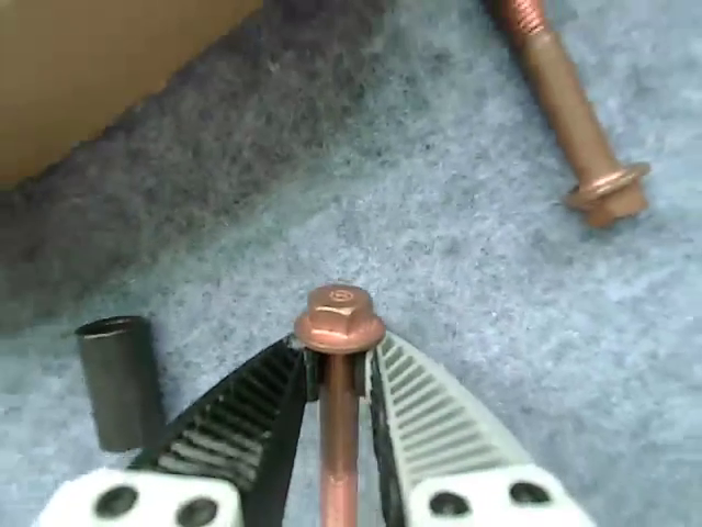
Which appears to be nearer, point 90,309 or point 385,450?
point 385,450

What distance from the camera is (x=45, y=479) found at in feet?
0.484

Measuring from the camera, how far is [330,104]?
12.1 cm

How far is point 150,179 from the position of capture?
0.125 m

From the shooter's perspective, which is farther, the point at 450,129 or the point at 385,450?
the point at 450,129

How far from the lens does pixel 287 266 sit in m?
0.131

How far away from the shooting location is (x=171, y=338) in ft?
0.447

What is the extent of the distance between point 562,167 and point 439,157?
0.103ft

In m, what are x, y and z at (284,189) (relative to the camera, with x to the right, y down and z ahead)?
(-0.015, -0.017, 0.126)

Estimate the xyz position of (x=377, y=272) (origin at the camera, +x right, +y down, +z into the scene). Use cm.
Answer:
(0.9, 0.4, 13.1)

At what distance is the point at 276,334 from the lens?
0.136 meters

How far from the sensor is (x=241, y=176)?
12.5 cm

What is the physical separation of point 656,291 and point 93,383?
15.2 cm

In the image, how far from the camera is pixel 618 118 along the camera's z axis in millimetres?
122

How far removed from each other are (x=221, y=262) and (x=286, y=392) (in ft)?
0.146
